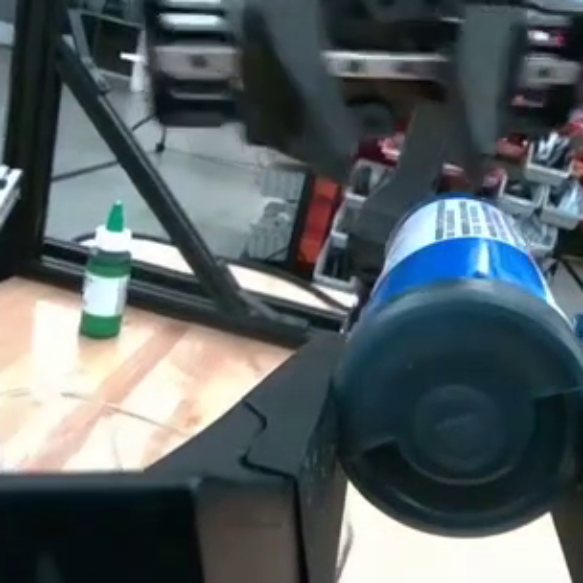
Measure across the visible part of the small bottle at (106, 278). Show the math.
Actual size ≈ 11.9 cm
Opposite edges: (96, 338), (120, 202)
Apparent size = sqrt((120 - 96)^2 + (338 - 202)^2) = 138 px
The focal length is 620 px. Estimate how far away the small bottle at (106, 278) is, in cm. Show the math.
Depth = focal length * actual size / apparent size = 620 * 11.9 / 138 = 53.5 cm
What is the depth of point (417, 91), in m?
0.254
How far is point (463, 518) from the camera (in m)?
0.082
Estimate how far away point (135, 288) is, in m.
0.597
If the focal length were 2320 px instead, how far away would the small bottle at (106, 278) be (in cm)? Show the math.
Depth = focal length * actual size / apparent size = 2320 * 11.9 / 138 = 200.1 cm
